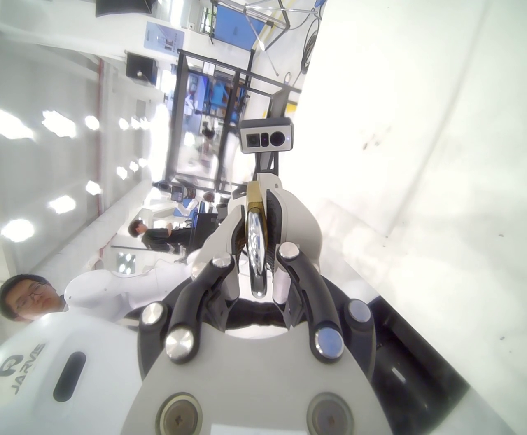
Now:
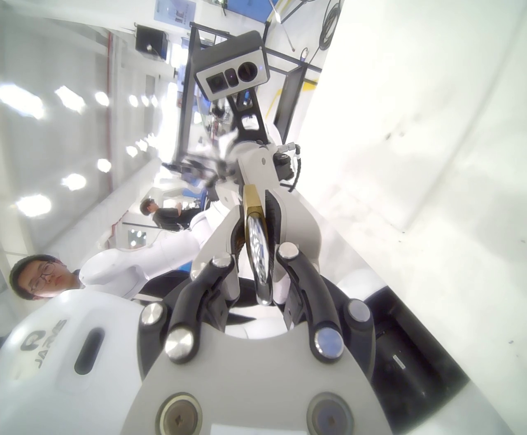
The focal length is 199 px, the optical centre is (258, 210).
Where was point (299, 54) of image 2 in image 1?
[282, 78]
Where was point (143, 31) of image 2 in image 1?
[134, 58]
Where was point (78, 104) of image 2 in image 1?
[69, 127]
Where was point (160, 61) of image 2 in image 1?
[150, 86]
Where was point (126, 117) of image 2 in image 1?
[116, 140]
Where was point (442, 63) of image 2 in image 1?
[409, 76]
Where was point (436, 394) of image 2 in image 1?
[438, 404]
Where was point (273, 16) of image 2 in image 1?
[257, 45]
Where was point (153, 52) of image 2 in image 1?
[143, 78]
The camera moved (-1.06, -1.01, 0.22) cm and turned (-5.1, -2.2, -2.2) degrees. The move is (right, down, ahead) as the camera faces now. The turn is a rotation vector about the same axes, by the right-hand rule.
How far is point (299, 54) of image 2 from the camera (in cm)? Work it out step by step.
Same point in image 1: (282, 78)
Lens distortion: too large to triangulate
Depth by eye ≈ 222.2 cm
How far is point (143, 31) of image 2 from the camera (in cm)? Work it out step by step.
Same point in image 1: (134, 58)
Lens distortion: too large to triangulate
Depth by eye ≈ 361.5 cm
